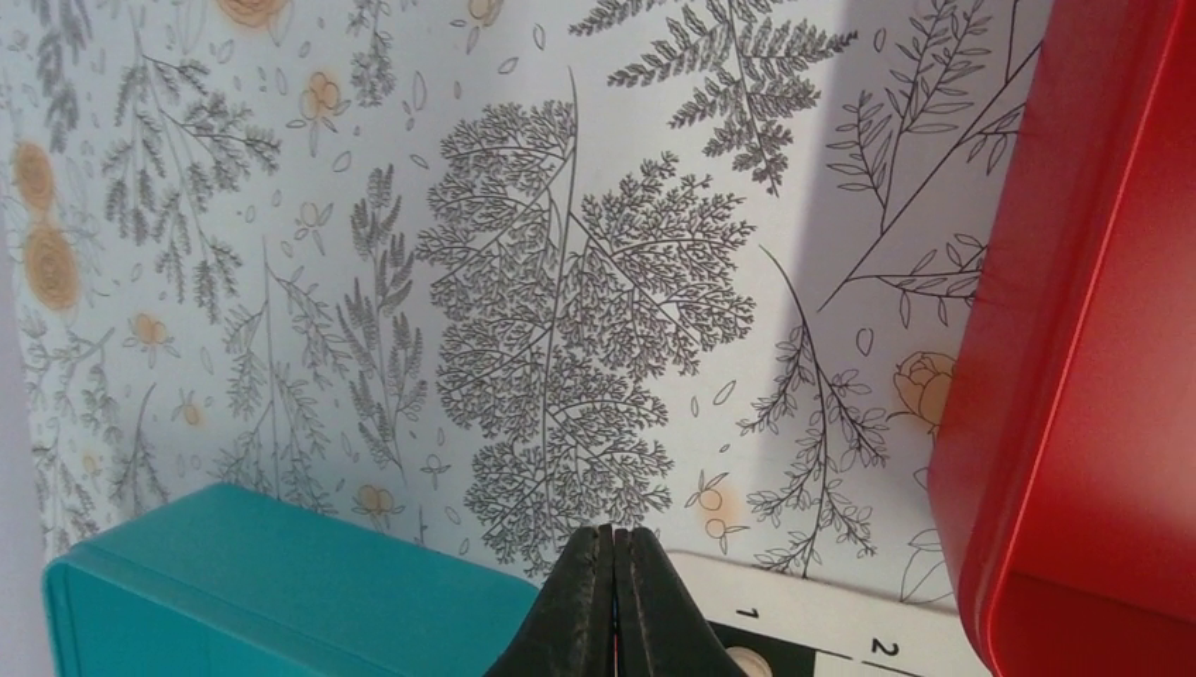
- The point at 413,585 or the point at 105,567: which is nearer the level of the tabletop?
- The point at 413,585
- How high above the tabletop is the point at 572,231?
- 0.000 m
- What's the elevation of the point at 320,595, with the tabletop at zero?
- 0.036 m
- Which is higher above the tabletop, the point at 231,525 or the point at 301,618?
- The point at 301,618
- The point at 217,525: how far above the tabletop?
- 0.023 m
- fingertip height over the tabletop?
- 0.084 m
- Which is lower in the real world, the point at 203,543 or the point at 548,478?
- The point at 548,478
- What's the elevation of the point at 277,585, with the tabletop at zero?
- 0.039 m
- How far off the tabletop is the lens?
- 0.165 m
